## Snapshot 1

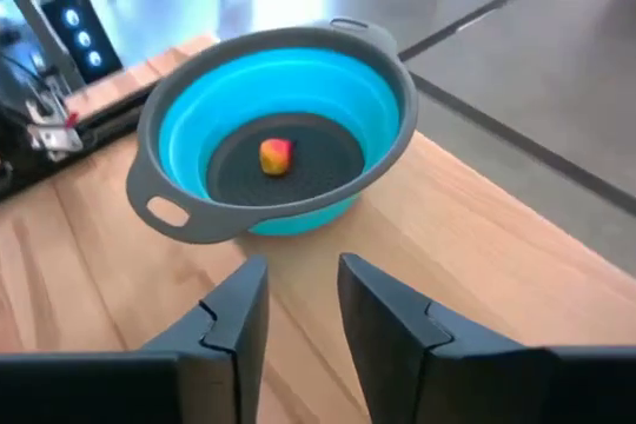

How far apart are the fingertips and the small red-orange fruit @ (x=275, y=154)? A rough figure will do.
Approx. 220 mm.
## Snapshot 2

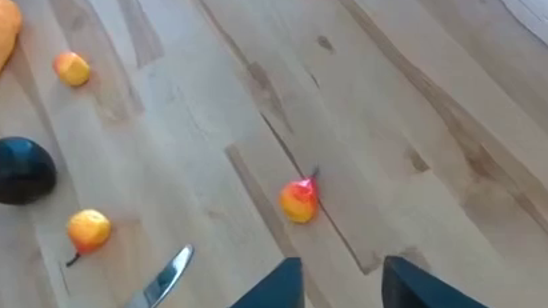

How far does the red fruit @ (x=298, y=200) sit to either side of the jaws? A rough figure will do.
Left: 21 mm.
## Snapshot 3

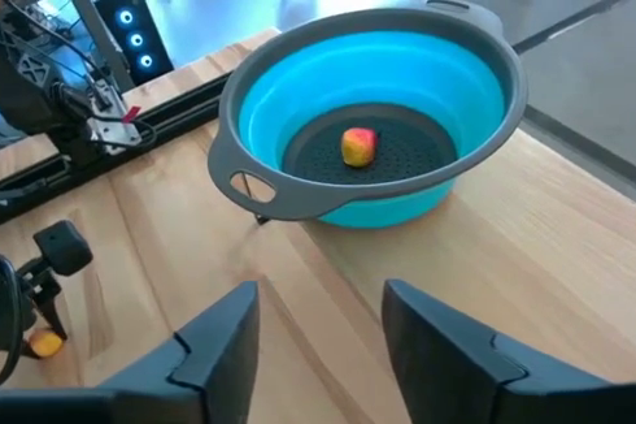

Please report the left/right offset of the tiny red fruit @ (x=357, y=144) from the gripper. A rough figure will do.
Right: 41 mm.
